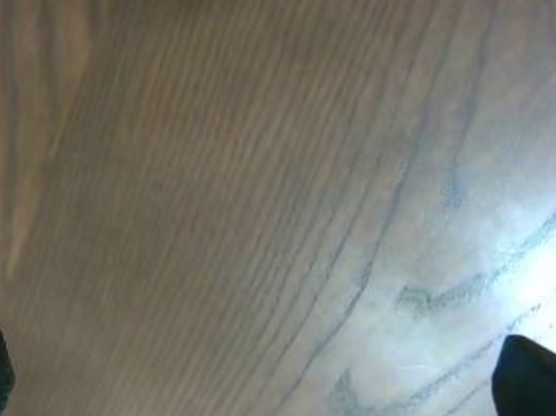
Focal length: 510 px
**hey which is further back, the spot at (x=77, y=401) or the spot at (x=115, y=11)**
the spot at (x=77, y=401)

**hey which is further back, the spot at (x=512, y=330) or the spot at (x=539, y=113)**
the spot at (x=512, y=330)

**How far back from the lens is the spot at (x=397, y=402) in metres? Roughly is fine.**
about 0.27m

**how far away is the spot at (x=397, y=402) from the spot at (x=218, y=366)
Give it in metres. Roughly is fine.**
about 0.09m

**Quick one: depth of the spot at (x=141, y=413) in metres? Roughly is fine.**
about 0.29m

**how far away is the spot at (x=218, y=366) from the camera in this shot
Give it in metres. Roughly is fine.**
about 0.28m

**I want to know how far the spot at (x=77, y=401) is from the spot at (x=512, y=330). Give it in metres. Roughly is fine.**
about 0.24m

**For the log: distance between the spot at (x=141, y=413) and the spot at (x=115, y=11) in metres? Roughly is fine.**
about 0.22m

